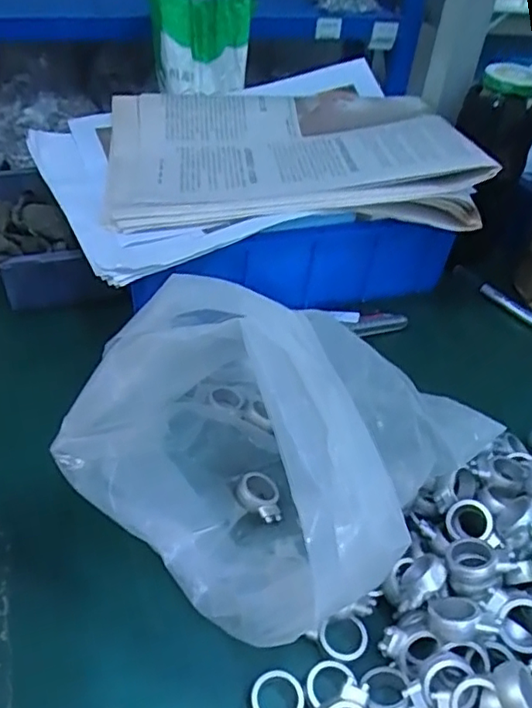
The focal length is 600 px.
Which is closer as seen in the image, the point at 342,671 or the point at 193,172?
the point at 342,671

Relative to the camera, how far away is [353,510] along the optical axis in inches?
9.49

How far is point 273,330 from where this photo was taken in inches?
9.63

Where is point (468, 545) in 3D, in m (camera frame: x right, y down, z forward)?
(0.107, 0.102, 0.318)

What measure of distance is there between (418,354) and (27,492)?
31.2 cm

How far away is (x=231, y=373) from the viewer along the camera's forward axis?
1.406ft

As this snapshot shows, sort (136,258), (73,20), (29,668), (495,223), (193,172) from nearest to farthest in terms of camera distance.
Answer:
(29,668)
(136,258)
(193,172)
(495,223)
(73,20)

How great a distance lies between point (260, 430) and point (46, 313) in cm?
21.9

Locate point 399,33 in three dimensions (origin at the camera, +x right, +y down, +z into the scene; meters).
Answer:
(0.349, -0.834, 1.589)

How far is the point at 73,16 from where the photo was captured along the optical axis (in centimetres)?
200.9

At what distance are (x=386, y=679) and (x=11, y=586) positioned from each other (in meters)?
0.203

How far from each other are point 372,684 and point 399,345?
0.271 metres

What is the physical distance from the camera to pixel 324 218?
436 mm

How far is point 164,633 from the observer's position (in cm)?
30.5

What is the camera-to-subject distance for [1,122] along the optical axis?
2.043 metres

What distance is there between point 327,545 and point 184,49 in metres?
1.311

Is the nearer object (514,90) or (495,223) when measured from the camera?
(514,90)

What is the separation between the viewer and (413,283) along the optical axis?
52.5 cm

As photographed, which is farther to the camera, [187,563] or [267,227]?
[267,227]

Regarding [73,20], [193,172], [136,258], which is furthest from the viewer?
[73,20]

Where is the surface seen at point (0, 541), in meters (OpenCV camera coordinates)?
(-0.152, 0.108, 0.342)

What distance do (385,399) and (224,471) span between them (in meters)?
0.120

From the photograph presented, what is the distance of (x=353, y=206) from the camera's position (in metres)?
0.428
